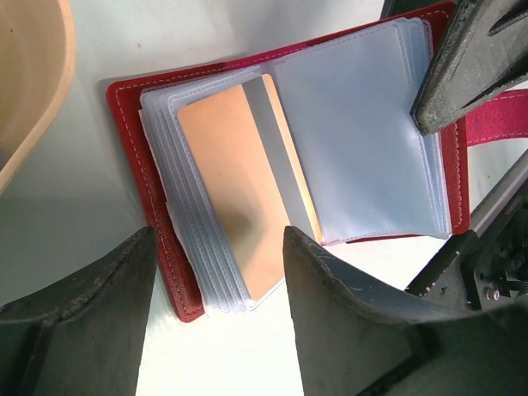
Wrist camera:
Q1. Check the distance from my fingertips to the red card holder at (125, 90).
A1. 67 mm

